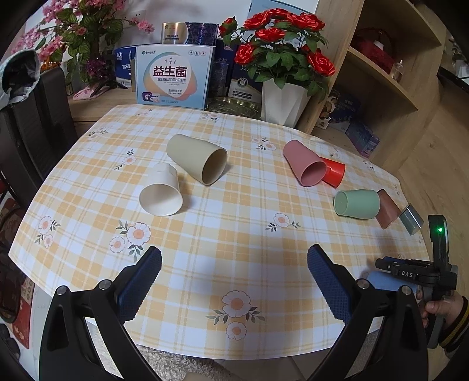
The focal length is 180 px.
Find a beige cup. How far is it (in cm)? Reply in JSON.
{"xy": [202, 159], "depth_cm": 27.8}
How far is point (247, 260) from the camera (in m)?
0.251
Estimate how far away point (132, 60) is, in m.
0.549
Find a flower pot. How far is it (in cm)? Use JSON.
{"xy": [284, 106], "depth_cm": 48.5}
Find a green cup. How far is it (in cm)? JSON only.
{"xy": [360, 204], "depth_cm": 31.5}
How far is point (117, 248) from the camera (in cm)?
21.7
